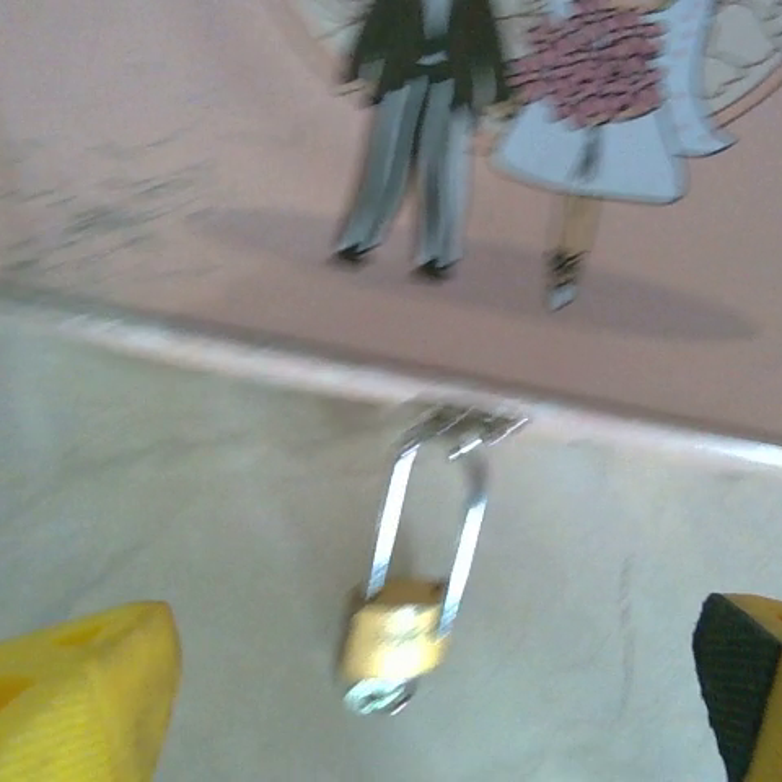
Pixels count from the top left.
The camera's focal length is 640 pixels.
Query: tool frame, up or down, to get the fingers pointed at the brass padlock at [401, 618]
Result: It's down in the gripper's frame.
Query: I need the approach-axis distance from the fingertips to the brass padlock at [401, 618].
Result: Estimated 2.2 inches.
